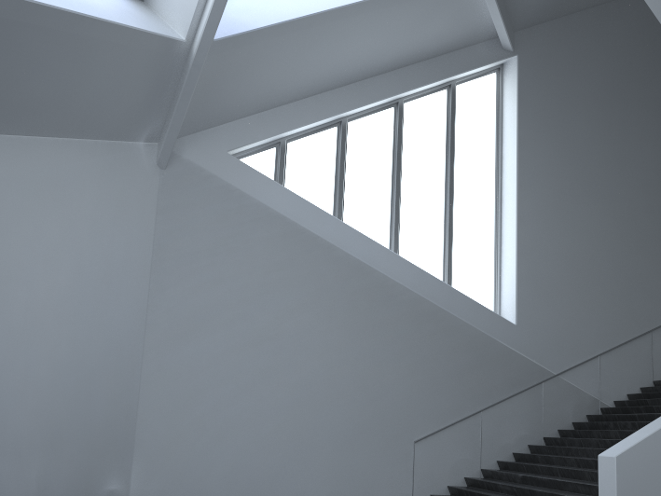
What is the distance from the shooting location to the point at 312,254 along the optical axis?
15.1 metres

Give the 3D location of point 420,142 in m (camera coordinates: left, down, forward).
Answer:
(-1.87, -2.20, 17.40)

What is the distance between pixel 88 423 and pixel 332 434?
457 centimetres

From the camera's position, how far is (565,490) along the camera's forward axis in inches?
501

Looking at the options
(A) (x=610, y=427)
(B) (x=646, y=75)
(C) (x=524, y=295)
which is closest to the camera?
(A) (x=610, y=427)

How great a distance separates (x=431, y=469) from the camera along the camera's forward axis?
15.4m

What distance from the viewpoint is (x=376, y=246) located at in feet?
51.6

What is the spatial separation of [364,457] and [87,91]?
794 cm

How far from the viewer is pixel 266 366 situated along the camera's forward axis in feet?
46.9

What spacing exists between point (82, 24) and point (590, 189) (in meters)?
12.1

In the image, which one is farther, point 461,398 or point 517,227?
point 517,227

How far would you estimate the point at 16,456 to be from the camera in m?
10.5

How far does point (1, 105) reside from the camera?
10261 mm

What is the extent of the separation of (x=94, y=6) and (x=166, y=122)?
3006 mm

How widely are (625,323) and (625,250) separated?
5.37 ft

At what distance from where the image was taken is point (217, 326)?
13999mm

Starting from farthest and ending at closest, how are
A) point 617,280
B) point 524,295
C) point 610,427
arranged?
point 617,280 → point 524,295 → point 610,427

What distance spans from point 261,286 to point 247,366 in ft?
4.70

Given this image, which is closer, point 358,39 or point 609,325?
point 358,39

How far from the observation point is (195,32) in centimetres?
1246

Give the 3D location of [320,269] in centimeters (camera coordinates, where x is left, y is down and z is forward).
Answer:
(19, 40, 1510)

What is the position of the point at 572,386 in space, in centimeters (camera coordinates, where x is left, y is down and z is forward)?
(-497, 285, 1733)

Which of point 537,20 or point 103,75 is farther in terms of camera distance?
point 537,20
